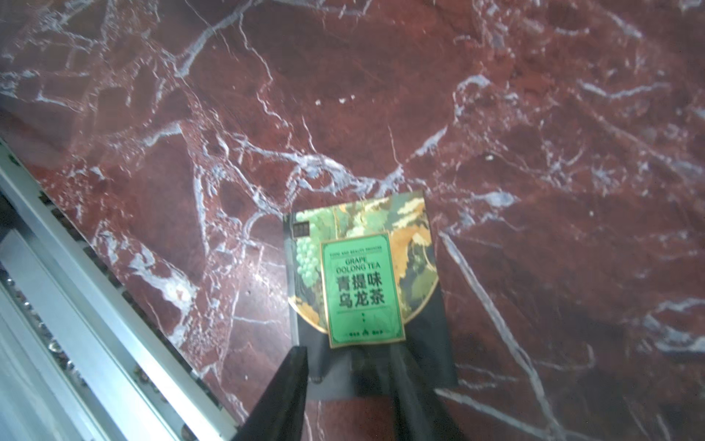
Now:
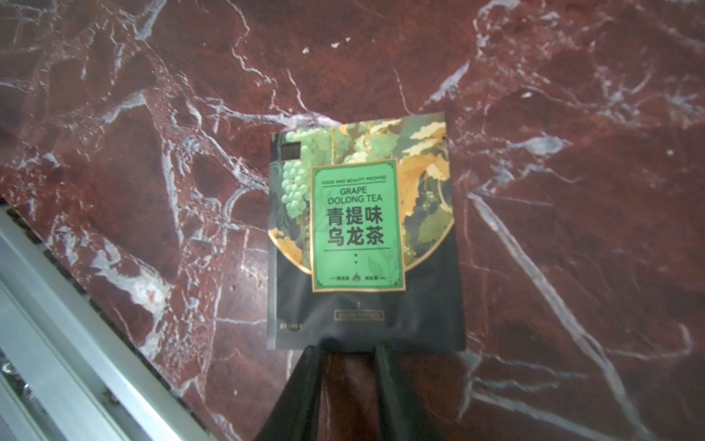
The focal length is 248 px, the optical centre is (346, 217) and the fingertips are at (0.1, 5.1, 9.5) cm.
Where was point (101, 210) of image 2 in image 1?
[139, 220]
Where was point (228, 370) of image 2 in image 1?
[241, 360]
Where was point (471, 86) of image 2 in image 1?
[447, 146]
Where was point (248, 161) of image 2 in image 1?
[266, 190]
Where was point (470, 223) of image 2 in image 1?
[439, 255]
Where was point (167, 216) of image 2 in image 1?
[196, 230]
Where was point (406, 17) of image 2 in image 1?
[400, 84]
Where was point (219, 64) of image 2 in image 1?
[245, 106]
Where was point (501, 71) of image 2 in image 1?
[471, 137]
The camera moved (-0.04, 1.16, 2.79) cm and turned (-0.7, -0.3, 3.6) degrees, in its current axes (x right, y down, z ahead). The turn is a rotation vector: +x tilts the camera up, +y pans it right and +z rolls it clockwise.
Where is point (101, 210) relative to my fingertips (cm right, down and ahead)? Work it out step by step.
In image 1: (139, 220)
Lens distortion: small
With the camera's turn undone = (139, 220) rotated by (0.7, 0.3, -3.6) degrees = (142, 230)
Shift in x = 142 − 101 = 41 px
Pixels from centre = 142 − 346 = -204 px
Depth = (focal length × move right − pixels from centre × move ahead) / shift = (248 × (-0.04) − (-204) × 2.79) / 41 = (-9.92 − (-569.16)) / 41 = 559.24 / 41 = 13.6 cm
Right of the camera = (x − centre x) × depth / focal length = (101 − 346) × 13.6 / 248 = -13.4 cm
Down from the camera = (y − centre y) × depth / focal length = (210 − 217) × 13.6 / 248 = -0.4 cm
From the fingertips = (right, down, depth) − fingertips = (-13.4, -0.4, 13.6) − (0.1, 5.1, 9.5) = (-13.5, -5.5, 4.1) cm
Between the fingers? no
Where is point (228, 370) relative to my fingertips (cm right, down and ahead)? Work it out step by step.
In image 1: (241, 360)
Lens distortion: small
With the camera's turn undone = (241, 360) rotated by (0.7, 0.3, -3.6) degrees = (252, 362)
Shift in x = 252 − 228 = 24 px
Pixels from centre = 252 − 346 = -94 px
Depth = (focal length × move right − pixels from centre × move ahead) / shift = (248 × (-0.04) − (-94) × 2.79) / 24 = (-9.92 − (-262.26)) / 24 = 252.34 / 24 = 10.5 cm
Right of the camera ≈ -5.0 cm
Down from the camera ≈ 6.1 cm
From the fingertips = (right, down, depth) − fingertips = (-5.0, 6.1, 10.5) − (0.1, 5.1, 9.5) = (-5.1, 1.0, 1.0) cm
Between the fingers? no
